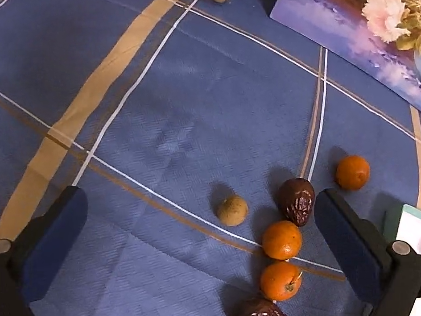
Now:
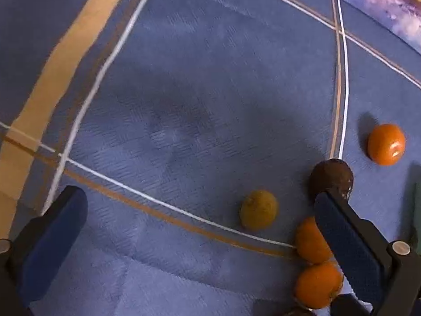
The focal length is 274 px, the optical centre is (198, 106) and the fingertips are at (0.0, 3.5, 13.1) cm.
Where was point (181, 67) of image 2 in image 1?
[185, 98]
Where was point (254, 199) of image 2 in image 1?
[229, 200]
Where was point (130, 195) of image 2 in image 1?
[136, 187]
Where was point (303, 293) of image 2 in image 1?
[266, 285]
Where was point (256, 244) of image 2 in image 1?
[229, 239]
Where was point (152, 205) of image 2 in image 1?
[152, 196]
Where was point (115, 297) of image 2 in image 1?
[111, 264]
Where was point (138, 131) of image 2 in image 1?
[146, 142]
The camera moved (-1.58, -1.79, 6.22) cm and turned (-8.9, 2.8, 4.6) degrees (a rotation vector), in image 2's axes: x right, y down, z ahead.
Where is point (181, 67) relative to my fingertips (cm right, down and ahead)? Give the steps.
In image 1: (185, 98)
Lens distortion: small
Corrected for the turn = (185, 98) rotated by (8.9, -2.8, -4.6) degrees = (169, 56)
Disparity in x = 169 − 181 = -12 px
Pixels from centre = 169 − 198 = -29 px
Depth = (focal length × move right − pixels from centre × move ahead) / disparity = (274 × (-1.58) − (-29) × 6.22) / (-12) = (-432.92 − (-180.38)) / (-12) = -252.54 / (-12) = 21.0 cm
Right of the camera = (x − centre x) × depth / focal length = (181 − 198) × 21.0 / 274 = -1.3 cm
Down from the camera = (y − centre y) × depth / focal length = (67 − 106) × 21.0 / 274 = -3.0 cm
Offset = (right, down, depth) − fingertips = (-1.3, -3.0, 21.0) − (0.0, 3.5, 13.1) = (-1.3, -6.5, 7.9) cm
Between the fingers? no
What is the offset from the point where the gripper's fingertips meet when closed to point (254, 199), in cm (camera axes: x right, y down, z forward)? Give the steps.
In image 1: (229, 200)
Lens distortion: small
Corrected for the turn = (229, 200) rotated by (8.9, -2.8, -4.6) degrees = (220, 152)
Disparity in y = 152 − 199 = -47 px
Pixels from centre = 152 − 106 = 46 px
Depth = (focal length × move down − pixels from centre × move ahead) / disparity = (274 × (-1.79) − 46 × 6.22) / (-47) = (-490.46 − 286.12) / (-47) = -776.58 / (-47) = 16.5 cm
Right of the camera ≈ 3.6 cm
Down from the camera ≈ 5.9 cm
Offset = (right, down, depth) − fingertips = (3.6, 5.9, 16.5) − (0.0, 3.5, 13.1) = (3.6, 2.4, 3.4) cm
Between the fingers? no
